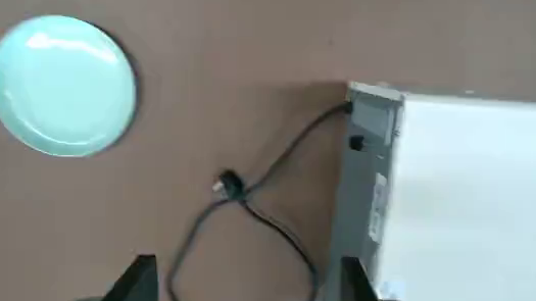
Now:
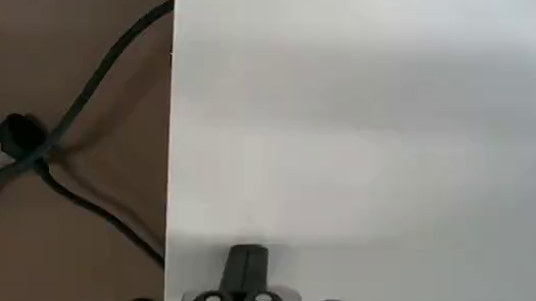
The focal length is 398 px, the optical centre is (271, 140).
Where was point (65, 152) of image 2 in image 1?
[251, 191]
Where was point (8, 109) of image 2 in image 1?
[221, 166]
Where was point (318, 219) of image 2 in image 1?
[446, 218]
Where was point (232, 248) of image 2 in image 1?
on the gripper
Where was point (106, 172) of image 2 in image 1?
[274, 203]
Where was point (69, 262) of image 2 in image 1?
[246, 261]
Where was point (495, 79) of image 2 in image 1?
[513, 162]
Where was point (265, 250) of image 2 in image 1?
on the gripper
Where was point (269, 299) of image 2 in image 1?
on the gripper
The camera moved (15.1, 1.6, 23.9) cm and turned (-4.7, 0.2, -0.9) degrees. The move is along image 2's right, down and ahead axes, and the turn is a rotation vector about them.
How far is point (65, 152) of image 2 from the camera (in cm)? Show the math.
Same point in image 1: (251, 191)
Lens distortion: small
Corrected for the turn = (251, 191) rotated by (4.7, -0.2, 0.9) degrees = (249, 158)
Parallax in x = 249 − 65 = 184 px
Pixels from centre = 249 − 271 = -22 px
Depth = (focal length × move right − pixels from centre × move ahead) ÷ parallax = (398 × 15.1 − (-22) × 23.9) ÷ 184 = (6009.8 − (-525.8)) ÷ 184 = 6535.6 ÷ 184 = 35.5 cm
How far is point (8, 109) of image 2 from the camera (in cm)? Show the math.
Same point in image 1: (221, 166)
Lens distortion: small
Corrected for the turn = (221, 166) rotated by (4.7, -0.2, 0.9) degrees = (220, 133)
Parallax in x = 220 − 8 = 212 px
Pixels from centre = 220 − 271 = -51 px
Depth = (focal length × move right − pixels from centre × move ahead) ÷ parallax = (398 × 15.1 − (-51) × 23.9) ÷ 212 = (6009.8 − (-1218.9)) ÷ 212 = 7228.7 ÷ 212 = 34.1 cm
